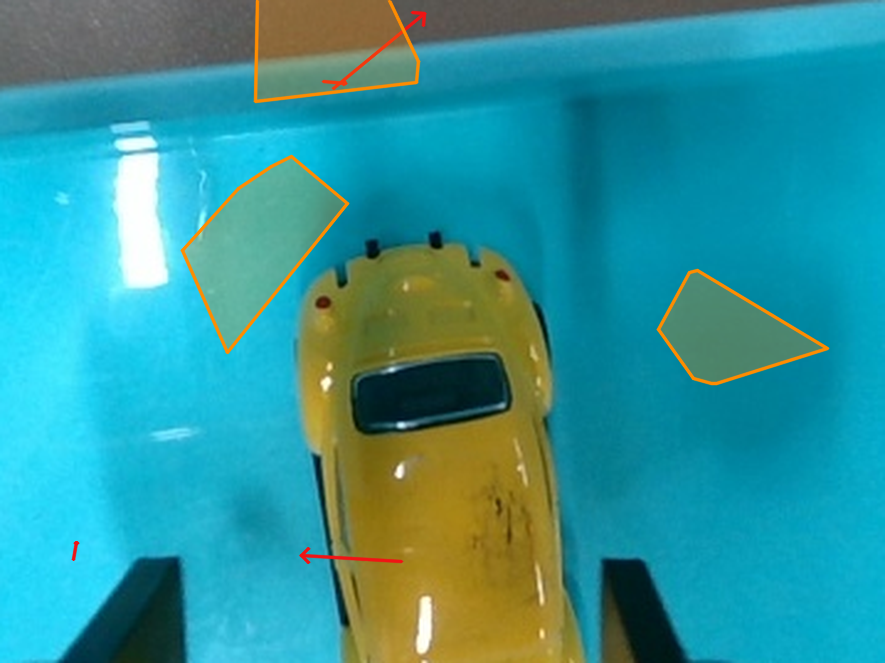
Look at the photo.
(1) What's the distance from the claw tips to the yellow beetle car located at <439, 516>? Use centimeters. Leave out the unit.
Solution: 3.0
